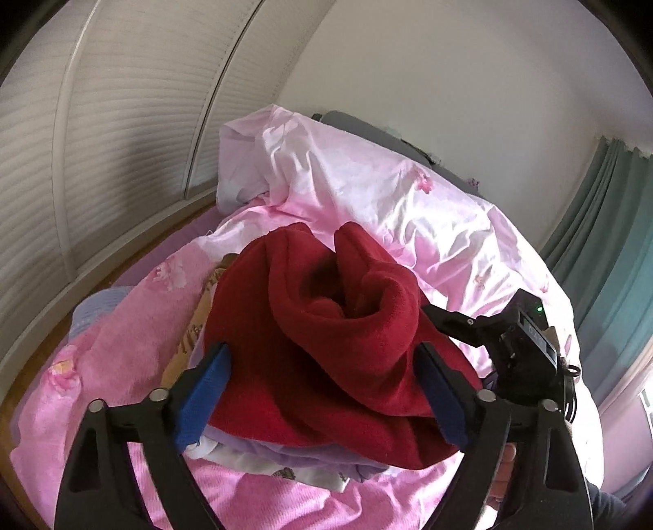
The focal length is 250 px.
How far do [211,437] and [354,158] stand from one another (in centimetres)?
52.4

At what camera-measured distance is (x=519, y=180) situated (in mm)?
1746

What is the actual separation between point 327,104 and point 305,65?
0.434m

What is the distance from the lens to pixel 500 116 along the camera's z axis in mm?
1490

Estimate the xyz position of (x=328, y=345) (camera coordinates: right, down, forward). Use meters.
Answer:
(0.002, 0.029, 0.103)

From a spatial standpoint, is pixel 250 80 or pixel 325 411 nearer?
pixel 325 411

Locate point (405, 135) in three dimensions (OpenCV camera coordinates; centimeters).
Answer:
(69.2, -118.6, 178.6)

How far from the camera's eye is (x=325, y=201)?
480 millimetres

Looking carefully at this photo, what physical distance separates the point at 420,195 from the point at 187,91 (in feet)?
3.589

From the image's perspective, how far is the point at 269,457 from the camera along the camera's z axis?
15.2 centimetres

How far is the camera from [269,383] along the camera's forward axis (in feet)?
0.400

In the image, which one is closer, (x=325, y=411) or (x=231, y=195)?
(x=325, y=411)

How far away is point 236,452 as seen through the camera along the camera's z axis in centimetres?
15.7

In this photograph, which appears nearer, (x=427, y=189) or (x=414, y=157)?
(x=427, y=189)

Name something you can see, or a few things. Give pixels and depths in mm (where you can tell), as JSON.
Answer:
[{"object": "curtain", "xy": [604, 228]}, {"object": "slatted wardrobe door", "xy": [122, 122]}, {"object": "crumpled duvet", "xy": [367, 183], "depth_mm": 491}, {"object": "bedsheet", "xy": [102, 367]}, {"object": "bundled fleece garment", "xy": [326, 326]}]

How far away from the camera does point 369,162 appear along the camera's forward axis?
49.7 centimetres

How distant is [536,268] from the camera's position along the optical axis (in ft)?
1.916

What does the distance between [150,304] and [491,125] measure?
2.567 metres
